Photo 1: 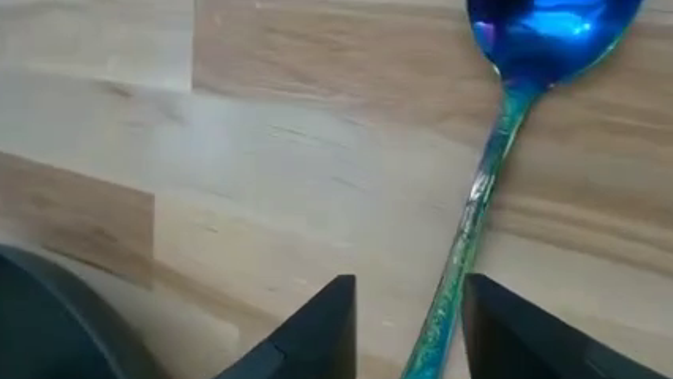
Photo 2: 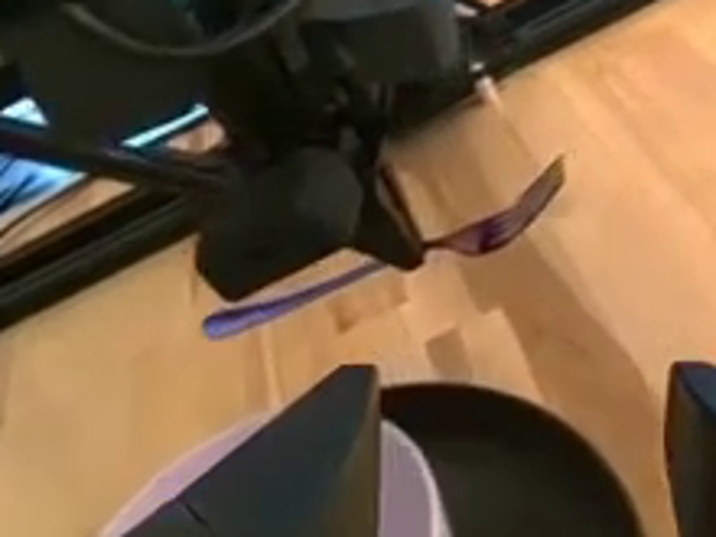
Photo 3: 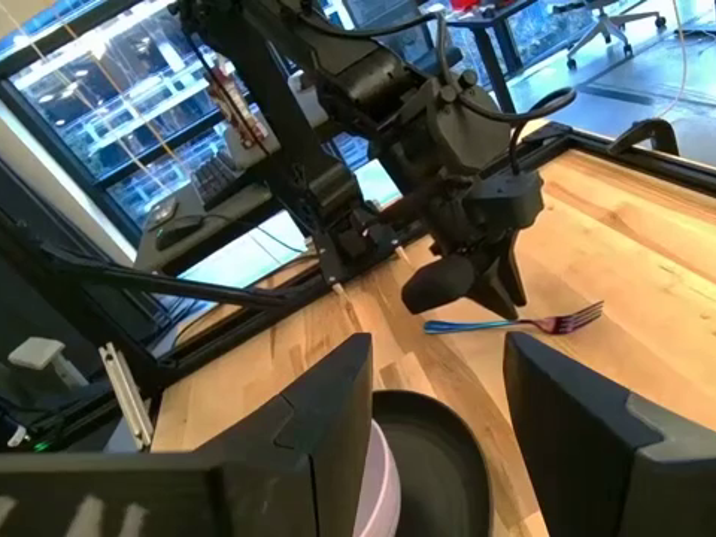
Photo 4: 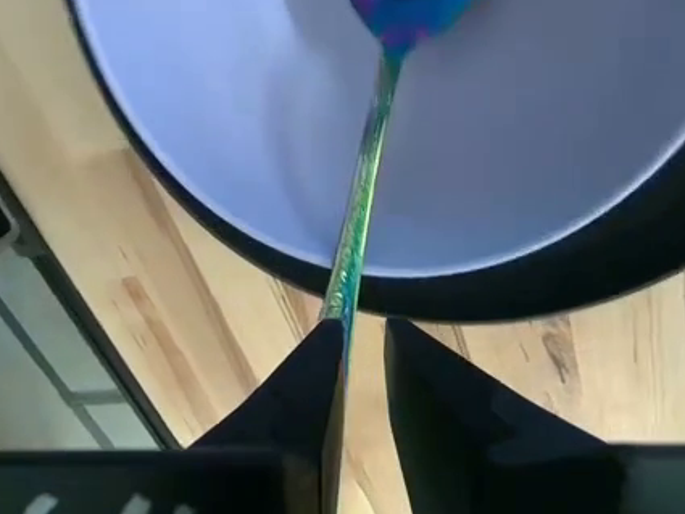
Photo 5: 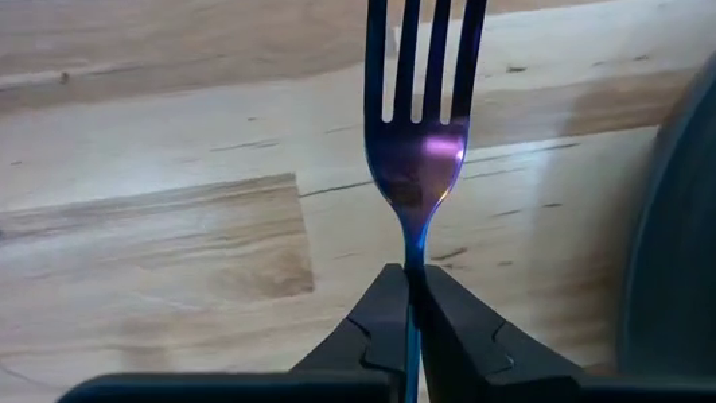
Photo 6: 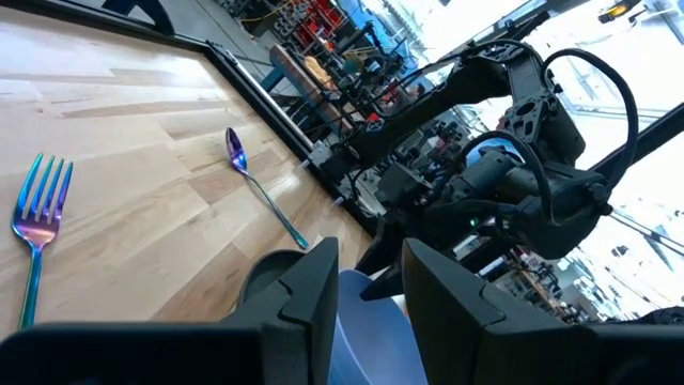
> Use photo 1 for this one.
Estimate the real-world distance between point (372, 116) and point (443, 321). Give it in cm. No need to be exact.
7 centimetres
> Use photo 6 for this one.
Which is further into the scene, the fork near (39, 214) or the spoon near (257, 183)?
the spoon
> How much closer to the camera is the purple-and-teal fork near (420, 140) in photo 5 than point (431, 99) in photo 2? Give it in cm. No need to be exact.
61 centimetres
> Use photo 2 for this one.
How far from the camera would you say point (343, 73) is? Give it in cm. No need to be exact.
40 centimetres
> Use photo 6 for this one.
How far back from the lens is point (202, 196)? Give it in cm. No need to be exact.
39 centimetres
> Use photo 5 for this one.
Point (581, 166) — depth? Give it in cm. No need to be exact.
16 centimetres
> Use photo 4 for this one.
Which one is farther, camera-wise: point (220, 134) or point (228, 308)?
point (228, 308)
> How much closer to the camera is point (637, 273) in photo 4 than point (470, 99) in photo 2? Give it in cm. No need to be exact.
53 centimetres
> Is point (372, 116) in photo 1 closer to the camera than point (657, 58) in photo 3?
yes
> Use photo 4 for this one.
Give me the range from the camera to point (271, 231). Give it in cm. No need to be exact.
15 centimetres
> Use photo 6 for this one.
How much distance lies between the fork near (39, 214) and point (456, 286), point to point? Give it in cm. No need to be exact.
28 centimetres
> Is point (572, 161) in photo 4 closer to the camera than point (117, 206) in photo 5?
yes
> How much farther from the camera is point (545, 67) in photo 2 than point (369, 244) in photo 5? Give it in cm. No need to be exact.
54 centimetres
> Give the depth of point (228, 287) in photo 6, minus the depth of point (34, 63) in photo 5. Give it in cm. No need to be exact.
18 centimetres
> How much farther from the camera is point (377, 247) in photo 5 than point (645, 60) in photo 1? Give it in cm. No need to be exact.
4 centimetres
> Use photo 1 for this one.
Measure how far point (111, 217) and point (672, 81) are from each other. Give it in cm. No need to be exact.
22 centimetres
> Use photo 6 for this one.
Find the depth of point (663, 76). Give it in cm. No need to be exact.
283 centimetres
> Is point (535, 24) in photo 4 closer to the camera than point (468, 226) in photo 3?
yes
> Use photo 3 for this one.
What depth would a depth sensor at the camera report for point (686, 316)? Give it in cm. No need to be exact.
39 centimetres
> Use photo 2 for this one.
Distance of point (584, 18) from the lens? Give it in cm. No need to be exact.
71 centimetres
